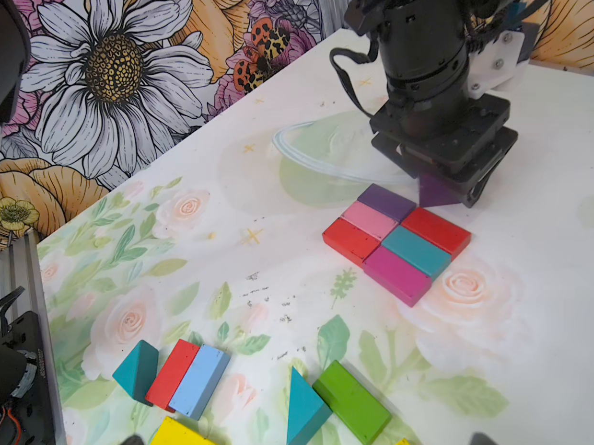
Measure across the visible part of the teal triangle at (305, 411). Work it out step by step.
Actual size ≈ 3.5 cm
Edges: (288, 410), (331, 413)
Size in pixels = √((331 − 288)² + (413 − 410)²) = 43 px
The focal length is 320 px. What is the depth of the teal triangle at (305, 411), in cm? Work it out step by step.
Depth = focal length × actual size / size in pixels = 320 × 3.5 / 43 = 26.0 cm
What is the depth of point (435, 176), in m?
0.28
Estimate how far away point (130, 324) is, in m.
0.38
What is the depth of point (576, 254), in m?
0.28
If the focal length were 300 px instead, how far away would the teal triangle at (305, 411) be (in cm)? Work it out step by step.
Depth = focal length × actual size / size in pixels = 300 × 3.5 / 43 = 24.4 cm
